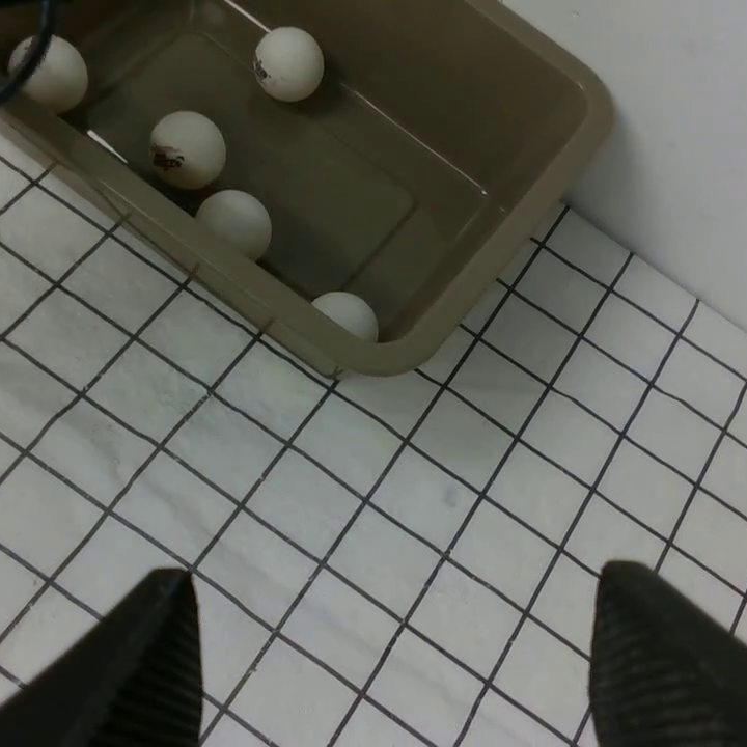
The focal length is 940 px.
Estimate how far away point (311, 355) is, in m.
0.488
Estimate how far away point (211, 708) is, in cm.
42.1
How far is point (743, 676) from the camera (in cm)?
8.7
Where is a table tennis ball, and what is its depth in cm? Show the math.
Position in the image: (289, 58)
Endpoints: (254, 64), (324, 64)
Size in pixels = 324 - 254 = 70 px
Physical size ≈ 4.0 cm
Distance from the camera = focal length * physical size / size in pixels = 940 * 4.0 / 70 = 53.7 cm
